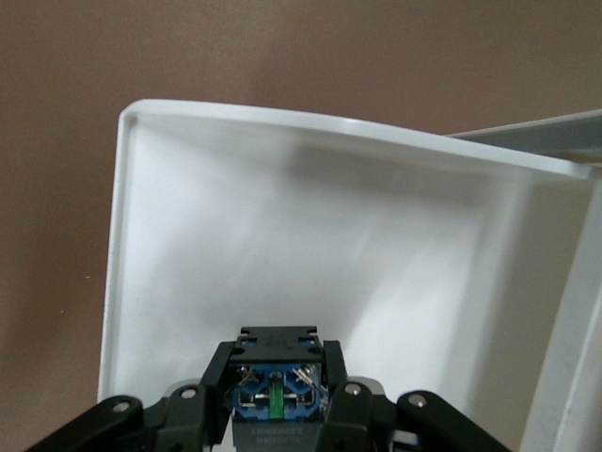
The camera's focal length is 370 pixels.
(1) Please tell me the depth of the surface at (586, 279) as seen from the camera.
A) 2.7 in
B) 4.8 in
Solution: B
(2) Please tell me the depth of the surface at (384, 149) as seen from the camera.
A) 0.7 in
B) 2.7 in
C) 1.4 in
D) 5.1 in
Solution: D
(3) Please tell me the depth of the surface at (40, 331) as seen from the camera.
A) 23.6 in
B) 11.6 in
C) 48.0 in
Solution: B
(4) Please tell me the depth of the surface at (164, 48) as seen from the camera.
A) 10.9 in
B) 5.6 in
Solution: A
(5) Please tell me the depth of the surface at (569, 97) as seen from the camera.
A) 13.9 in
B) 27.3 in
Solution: A
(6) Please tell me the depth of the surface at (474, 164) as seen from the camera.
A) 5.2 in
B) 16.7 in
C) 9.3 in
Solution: A
